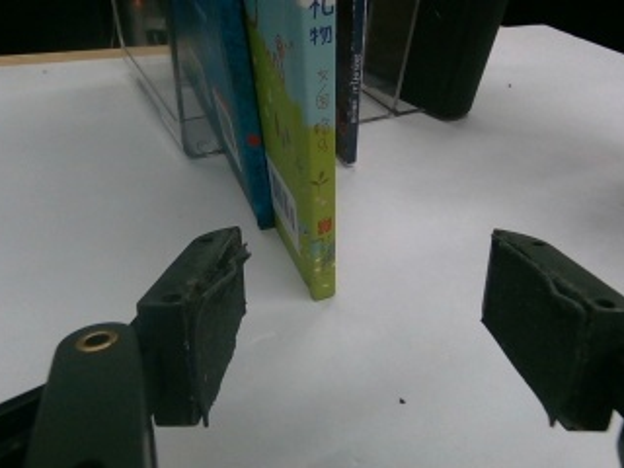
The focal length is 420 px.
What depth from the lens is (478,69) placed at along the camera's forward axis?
1.004 ft

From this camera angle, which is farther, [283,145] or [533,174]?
[533,174]

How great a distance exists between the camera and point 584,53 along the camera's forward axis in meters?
0.51

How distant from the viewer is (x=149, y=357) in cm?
6.9

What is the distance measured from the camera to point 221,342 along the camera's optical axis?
83 millimetres

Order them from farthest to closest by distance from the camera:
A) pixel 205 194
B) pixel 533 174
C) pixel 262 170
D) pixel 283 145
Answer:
1. pixel 533 174
2. pixel 205 194
3. pixel 262 170
4. pixel 283 145

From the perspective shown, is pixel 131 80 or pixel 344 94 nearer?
pixel 344 94

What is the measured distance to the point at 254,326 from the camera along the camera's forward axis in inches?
6.65

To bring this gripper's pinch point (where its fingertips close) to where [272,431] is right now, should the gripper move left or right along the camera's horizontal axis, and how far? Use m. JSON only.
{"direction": "left", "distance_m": 0.026}

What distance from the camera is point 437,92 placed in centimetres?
31.5

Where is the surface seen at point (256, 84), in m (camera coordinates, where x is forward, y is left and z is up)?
(0.162, 0.021, 0.057)

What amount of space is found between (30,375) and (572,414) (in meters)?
0.16

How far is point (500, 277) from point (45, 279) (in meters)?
0.17

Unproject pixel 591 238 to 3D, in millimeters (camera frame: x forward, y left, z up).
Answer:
(232, -157, -3)

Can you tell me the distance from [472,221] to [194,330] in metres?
0.20

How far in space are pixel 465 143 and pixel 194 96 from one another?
188 millimetres

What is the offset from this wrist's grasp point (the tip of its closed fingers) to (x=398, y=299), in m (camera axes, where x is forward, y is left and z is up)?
(0.073, -0.025, -0.021)

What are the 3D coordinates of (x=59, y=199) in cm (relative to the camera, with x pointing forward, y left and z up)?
(21.5, 12.7, 1.7)

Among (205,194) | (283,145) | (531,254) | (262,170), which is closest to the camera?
(531,254)

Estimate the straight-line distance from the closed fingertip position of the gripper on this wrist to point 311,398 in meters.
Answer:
0.06

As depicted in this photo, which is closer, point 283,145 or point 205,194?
point 283,145

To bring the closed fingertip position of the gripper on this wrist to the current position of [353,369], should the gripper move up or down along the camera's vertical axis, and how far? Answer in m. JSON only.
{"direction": "down", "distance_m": 0.043}

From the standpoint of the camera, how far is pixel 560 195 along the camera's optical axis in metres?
0.26

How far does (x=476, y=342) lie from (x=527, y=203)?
0.12 metres

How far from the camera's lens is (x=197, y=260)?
8.3cm

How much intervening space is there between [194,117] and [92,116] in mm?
91

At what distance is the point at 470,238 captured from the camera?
0.22 meters
